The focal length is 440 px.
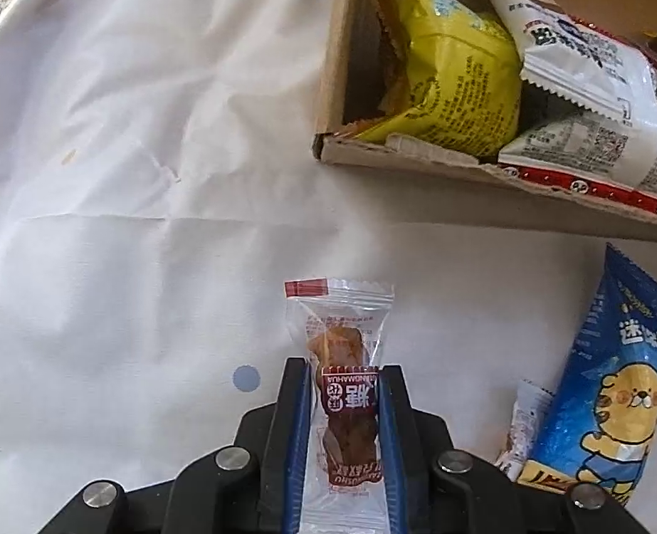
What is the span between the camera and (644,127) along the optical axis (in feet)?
0.419

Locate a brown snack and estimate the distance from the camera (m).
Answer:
(342, 379), 0.110 m

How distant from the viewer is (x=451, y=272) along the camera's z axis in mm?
181

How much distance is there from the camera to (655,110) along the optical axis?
0.128 meters

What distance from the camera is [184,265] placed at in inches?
6.68

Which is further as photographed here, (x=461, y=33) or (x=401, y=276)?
(x=401, y=276)

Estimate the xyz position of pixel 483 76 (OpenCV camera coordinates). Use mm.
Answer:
(52, -64, 131)

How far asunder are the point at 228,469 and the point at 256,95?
0.167 metres

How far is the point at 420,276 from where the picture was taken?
17.9 cm

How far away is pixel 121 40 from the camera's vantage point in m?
0.194

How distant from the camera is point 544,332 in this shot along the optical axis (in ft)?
0.587

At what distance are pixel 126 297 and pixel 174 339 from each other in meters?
0.027

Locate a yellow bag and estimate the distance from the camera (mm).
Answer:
(446, 72), 123 mm

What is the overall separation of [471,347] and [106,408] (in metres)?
0.154

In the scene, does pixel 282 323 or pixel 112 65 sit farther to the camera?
pixel 112 65

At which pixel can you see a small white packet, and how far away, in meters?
[527, 433], 0.155 meters

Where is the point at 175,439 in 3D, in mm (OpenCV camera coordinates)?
(-61, 69, 158)

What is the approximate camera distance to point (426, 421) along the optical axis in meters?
0.093

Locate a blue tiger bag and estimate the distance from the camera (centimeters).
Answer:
(616, 386), 14.7 centimeters

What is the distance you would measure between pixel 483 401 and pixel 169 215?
152 millimetres

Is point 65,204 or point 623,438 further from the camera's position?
point 65,204
